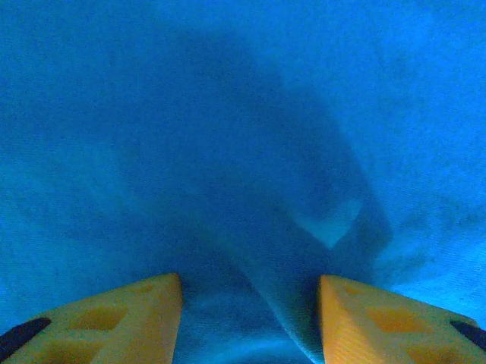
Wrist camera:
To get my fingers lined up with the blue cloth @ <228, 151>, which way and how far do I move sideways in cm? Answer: left 0.5 cm
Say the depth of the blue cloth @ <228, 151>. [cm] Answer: 8.3 cm
